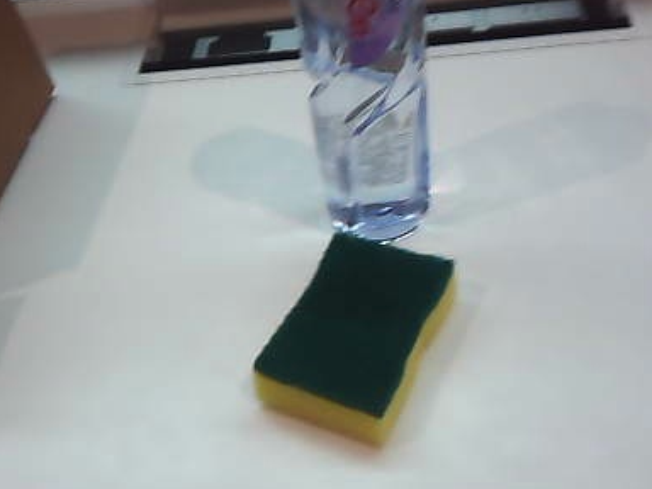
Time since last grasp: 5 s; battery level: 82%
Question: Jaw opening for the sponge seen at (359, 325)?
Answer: 7.0 centimetres

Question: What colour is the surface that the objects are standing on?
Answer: white

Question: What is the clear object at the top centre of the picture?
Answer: a plastic bottle

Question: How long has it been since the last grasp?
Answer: 5 s

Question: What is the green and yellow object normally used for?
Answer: scrubbing and cleaning dishes

